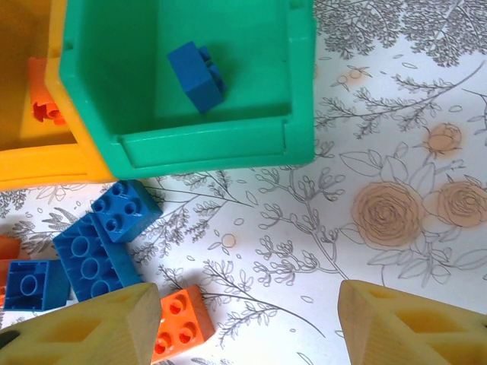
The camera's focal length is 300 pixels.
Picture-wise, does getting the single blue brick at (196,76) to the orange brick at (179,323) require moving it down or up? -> down
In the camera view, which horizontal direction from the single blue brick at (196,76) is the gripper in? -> right
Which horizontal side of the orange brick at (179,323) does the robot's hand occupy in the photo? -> right
